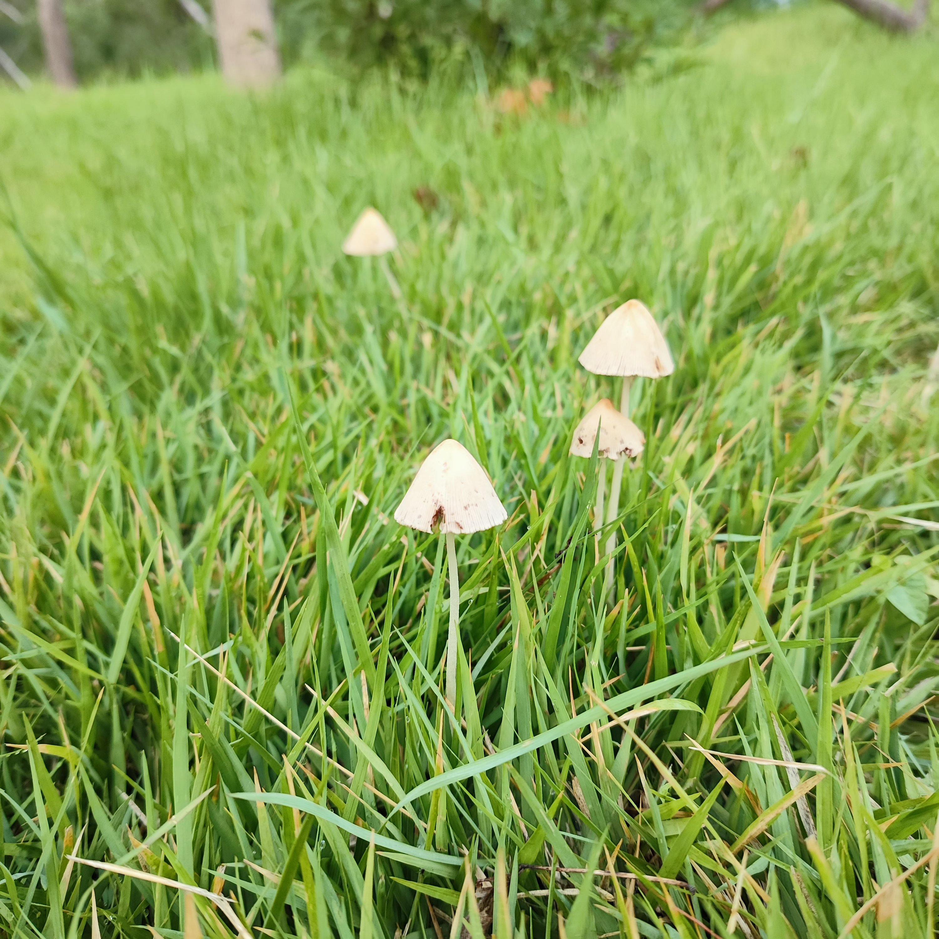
**Estimate how far from the lens the thin mushroom stem at (617, 486) is. Roughly is fine.**
224 millimetres, roughly.

**Which is farther from the spot the photo was taken from, the blurred background mushroom at (374, 243) or the dry yellow grass blade at (776, 811)?**
I'd go with the blurred background mushroom.

**How far away does the white mushroom cap at (451, 494) sit from the point where this was shot? Roughly is fine.**
The white mushroom cap at (451, 494) sits about 190 millimetres away.

**So how far away from us is the small mushroom at (629, 361) in this picture? Roughly is fine.**
The small mushroom at (629, 361) sits about 221 millimetres away.

**Depth estimate for point (43, 620), please. Roughly is fine.**
Around 225 millimetres.

**i need the depth for point (122, 780)
Roughly is fine.**
The depth is 201 millimetres.

